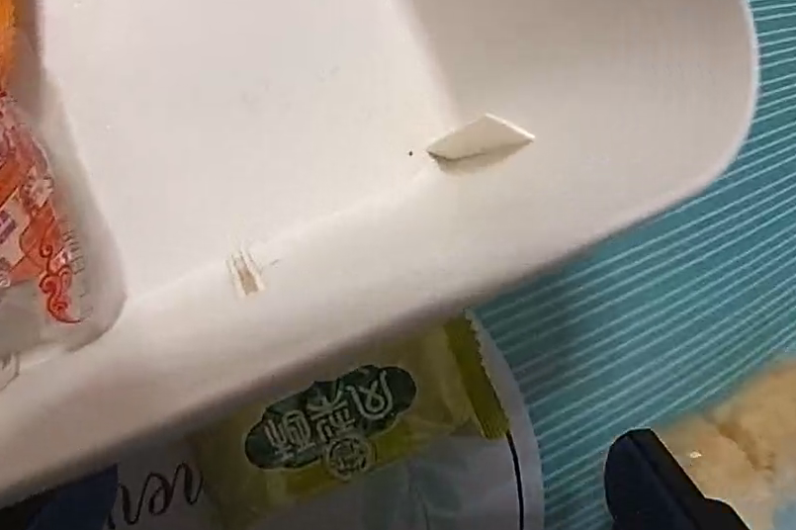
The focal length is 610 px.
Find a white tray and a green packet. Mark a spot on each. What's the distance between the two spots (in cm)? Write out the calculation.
White tray: pixel (256, 57), depth ≈ 13.3 cm
Green packet: pixel (278, 454), depth ≈ 12.3 cm
Gap in the image plane ≈ 8.7 cm
Depth gap = 13.3 - 12.3 = 1.0 cm
Distance = sqrt(gap in the image plane^2 + depth gap^2) = sqrt(8.7^2 + 1.0^2) = 8.8 cm
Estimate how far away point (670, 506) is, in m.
0.080
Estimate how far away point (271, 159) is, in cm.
13.4
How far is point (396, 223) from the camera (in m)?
0.124
